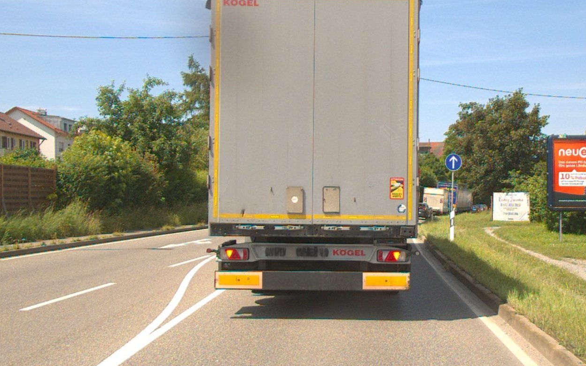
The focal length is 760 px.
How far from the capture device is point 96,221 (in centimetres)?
2583

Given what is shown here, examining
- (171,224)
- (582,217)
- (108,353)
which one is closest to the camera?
(108,353)

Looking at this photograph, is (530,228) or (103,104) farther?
(530,228)

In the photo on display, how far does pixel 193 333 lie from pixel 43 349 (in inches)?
60.9

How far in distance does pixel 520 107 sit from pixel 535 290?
4459 cm

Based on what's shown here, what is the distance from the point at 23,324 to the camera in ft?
29.5

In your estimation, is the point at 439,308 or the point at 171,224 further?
the point at 171,224

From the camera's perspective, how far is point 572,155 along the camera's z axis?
94.9ft

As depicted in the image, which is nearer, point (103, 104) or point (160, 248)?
point (160, 248)

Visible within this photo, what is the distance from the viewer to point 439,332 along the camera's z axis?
27.4ft

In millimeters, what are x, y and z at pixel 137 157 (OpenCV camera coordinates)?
(-6042, -944, 30319)

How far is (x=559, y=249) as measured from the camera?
83.4 feet

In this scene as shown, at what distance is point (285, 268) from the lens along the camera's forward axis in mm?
10134

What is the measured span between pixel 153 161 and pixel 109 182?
6442mm

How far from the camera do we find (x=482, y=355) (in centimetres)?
705

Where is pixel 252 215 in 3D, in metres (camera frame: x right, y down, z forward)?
(-0.48, 0.37, 9.18)

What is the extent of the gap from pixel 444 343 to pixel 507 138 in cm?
4541

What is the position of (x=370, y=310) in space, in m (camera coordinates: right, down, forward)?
(1.01, 1.59, 9.84)

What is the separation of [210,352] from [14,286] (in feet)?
20.9

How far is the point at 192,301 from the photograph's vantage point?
1104cm

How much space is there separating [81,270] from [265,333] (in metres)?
7.47

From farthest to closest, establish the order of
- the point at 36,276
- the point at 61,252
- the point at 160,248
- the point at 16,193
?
the point at 16,193
the point at 160,248
the point at 61,252
the point at 36,276

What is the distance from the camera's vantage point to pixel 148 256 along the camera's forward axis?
59.7ft
